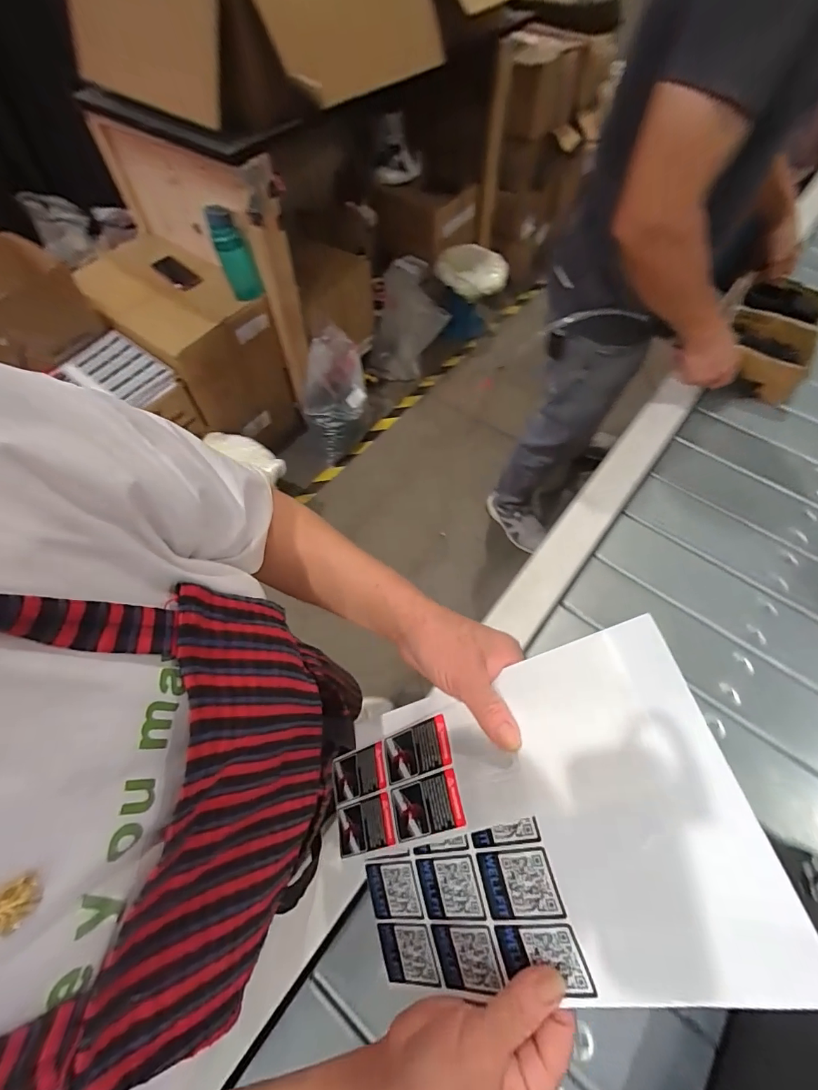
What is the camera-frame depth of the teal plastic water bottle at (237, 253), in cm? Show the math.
Edges: (216, 205), (252, 301)
Physical span parallel to the image plane ≈ 28.4 cm
Span in the image = √((252 − 216)² + (301 − 205)²) = 103 px
Focal length ≈ 450 px
Depth = focal length × physical span ÷ span in the image = 450 × 28.4 ÷ 103 = 124.1 cm
